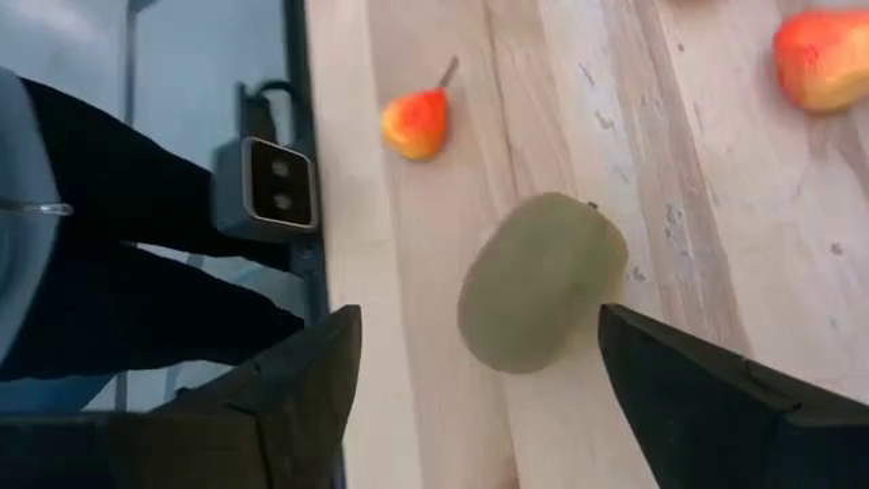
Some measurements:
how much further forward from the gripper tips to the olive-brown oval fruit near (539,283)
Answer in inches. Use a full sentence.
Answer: The fingertips would draw even with the olive-brown oval fruit near (539,283) after a forward move of 1.5 inches.
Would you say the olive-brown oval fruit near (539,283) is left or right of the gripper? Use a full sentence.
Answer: To reach the olive-brown oval fruit near (539,283), the hand has to go right.
